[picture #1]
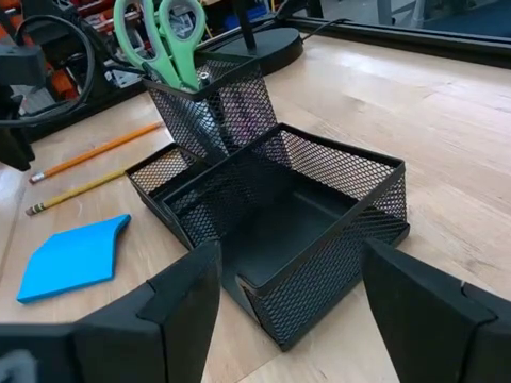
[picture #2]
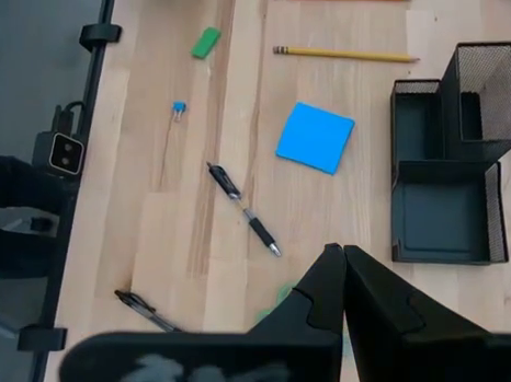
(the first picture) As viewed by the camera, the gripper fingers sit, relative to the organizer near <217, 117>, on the right.
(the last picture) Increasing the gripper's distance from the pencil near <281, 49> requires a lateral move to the right.
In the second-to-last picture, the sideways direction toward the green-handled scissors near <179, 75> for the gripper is left.
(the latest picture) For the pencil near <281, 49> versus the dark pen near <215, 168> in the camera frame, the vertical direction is up.
